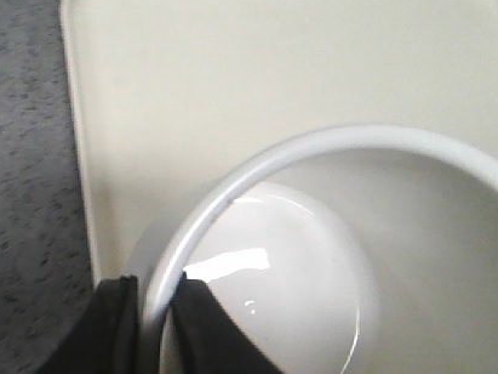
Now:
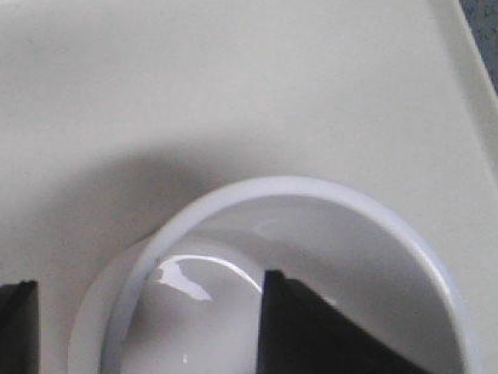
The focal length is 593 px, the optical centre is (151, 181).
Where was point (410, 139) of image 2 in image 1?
[491, 108]
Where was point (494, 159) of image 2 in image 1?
out of view
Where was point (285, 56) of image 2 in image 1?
[408, 43]
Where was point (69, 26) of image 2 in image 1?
[275, 3]
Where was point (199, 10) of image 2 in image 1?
[354, 7]
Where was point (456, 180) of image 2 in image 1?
out of view
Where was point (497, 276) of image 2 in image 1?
out of view
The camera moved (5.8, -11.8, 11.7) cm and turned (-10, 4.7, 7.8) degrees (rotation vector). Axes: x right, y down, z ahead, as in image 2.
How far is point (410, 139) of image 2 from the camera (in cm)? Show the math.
Match in image 1: (491, 108)
Lens distortion: small
With the camera's turn undone = (491, 108) rotated by (10, -4.7, -7.8) degrees = (422, -38)
Shift in y = -38 - 139 = -177 px
Pixels from centre = -38 - 181 = -219 px
Depth = (focal length * move down - pixels from centre * move ahead) / shift = (593 * (-11.8) - (-219) * 11.7) / (-177) = (-6997.4 - (-2562.3)) / (-177) = -4435.1 / (-177) = 25.1 cm
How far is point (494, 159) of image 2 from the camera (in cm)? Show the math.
Match in image 1: out of view, so can't triangulate
Depth ~ 26.1 cm
